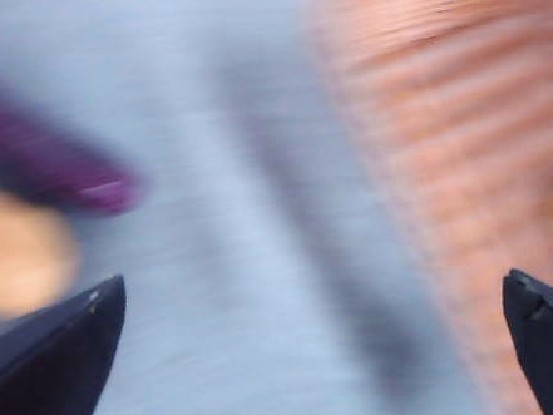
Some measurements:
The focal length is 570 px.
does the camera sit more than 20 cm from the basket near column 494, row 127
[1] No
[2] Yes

2

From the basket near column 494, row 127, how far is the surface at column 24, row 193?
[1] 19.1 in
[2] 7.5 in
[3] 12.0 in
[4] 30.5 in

3

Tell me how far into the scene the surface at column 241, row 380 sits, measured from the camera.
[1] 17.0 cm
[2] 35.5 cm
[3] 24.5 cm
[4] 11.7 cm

2

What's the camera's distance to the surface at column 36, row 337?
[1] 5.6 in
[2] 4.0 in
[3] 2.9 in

2

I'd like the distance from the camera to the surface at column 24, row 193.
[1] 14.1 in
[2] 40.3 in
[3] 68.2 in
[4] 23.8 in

1

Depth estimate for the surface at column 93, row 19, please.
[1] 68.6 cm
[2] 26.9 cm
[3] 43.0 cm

3

